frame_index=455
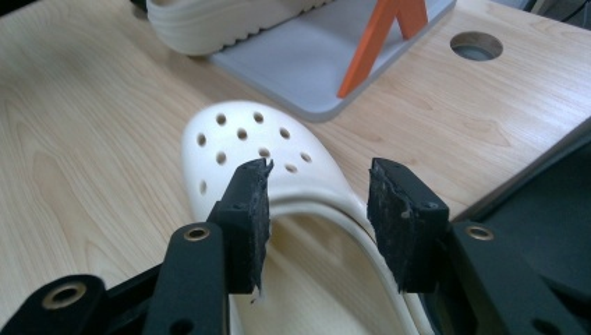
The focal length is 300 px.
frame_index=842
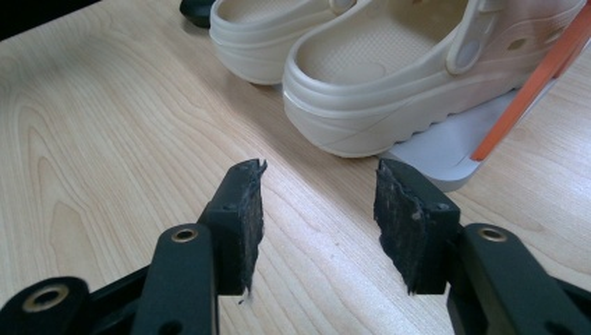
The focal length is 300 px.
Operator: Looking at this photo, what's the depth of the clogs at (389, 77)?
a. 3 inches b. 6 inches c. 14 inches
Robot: b
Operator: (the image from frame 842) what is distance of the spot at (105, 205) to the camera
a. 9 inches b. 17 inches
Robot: a
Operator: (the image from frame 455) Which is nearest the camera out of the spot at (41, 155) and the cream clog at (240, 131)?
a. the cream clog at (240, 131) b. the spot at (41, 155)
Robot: a
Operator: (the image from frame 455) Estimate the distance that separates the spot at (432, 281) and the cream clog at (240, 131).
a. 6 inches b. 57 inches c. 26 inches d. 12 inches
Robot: a
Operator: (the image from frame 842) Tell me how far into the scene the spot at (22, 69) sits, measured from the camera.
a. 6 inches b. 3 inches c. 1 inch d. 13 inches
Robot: d
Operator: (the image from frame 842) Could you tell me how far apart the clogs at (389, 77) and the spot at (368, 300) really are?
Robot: 5 inches
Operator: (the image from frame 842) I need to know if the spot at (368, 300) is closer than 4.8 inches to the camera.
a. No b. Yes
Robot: a
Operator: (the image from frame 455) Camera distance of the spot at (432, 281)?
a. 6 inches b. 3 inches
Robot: b
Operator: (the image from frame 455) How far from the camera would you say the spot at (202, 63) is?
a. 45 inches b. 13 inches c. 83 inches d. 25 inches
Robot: b
